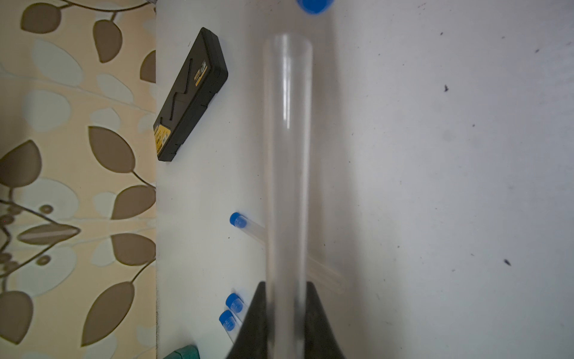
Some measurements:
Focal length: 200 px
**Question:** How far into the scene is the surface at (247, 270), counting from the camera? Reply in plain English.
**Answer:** Around 25 centimetres.

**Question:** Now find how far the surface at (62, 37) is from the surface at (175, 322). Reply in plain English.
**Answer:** It's about 61 centimetres.

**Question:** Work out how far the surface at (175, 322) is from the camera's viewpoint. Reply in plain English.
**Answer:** Somewhere near 39 centimetres.

